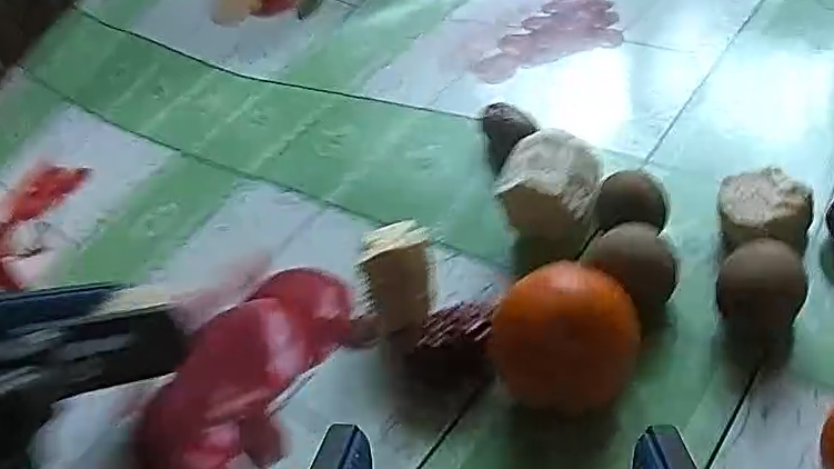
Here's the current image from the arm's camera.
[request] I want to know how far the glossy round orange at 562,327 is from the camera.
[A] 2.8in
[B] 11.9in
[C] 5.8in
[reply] C
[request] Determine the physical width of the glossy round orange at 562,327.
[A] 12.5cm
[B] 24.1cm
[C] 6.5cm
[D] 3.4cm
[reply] D
